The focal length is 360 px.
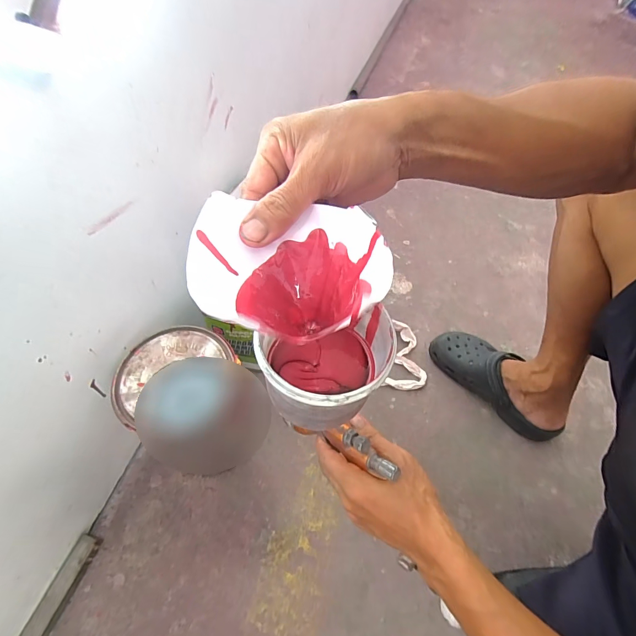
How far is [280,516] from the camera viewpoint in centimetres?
58.0

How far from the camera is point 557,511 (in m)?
0.598

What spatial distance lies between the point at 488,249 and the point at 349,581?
31.79 inches

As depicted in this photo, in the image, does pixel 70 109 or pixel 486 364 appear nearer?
pixel 70 109

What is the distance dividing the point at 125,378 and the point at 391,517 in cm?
37.8

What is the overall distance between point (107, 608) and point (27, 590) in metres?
0.106

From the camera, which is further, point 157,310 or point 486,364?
point 486,364

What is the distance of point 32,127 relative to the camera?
33.1 cm

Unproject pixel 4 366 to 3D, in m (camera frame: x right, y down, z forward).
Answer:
(-0.321, 0.050, 0.369)

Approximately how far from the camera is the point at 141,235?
0.499 m

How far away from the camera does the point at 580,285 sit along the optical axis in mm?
490

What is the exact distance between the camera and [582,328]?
20.40 inches

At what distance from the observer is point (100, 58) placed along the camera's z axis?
14.67 inches

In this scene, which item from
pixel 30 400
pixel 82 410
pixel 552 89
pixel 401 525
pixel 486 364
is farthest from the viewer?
pixel 486 364

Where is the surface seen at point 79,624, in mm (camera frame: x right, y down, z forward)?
(-333, 426, 502)

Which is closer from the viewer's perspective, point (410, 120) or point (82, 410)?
point (410, 120)

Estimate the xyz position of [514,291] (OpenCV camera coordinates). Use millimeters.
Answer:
(477, -65, 876)

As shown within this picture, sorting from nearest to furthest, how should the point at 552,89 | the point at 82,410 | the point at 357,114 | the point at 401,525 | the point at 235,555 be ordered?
the point at 357,114 → the point at 552,89 → the point at 401,525 → the point at 82,410 → the point at 235,555

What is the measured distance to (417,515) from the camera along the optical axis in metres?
0.328

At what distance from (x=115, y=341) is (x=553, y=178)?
0.544 metres

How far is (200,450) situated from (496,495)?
0.515m

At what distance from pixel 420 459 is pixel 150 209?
581 mm

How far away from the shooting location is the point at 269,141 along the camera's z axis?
9.52 inches
